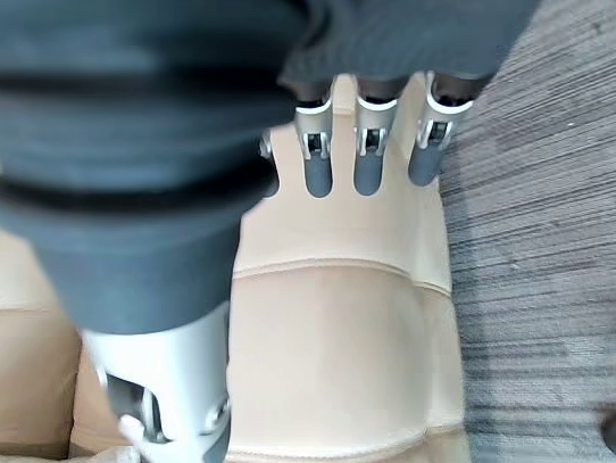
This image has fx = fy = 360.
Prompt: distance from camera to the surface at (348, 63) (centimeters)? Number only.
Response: 7.5

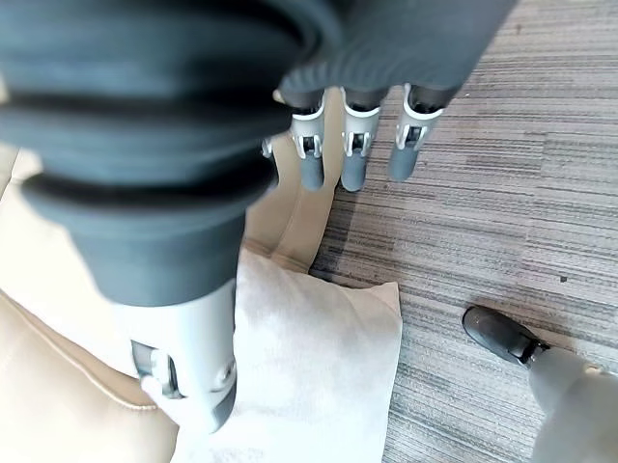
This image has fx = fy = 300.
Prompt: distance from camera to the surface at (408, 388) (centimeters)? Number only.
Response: 57.7

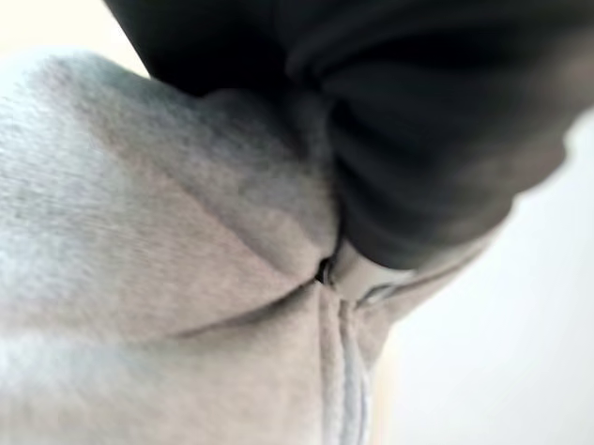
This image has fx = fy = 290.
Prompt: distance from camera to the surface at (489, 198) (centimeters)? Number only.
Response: 6.3

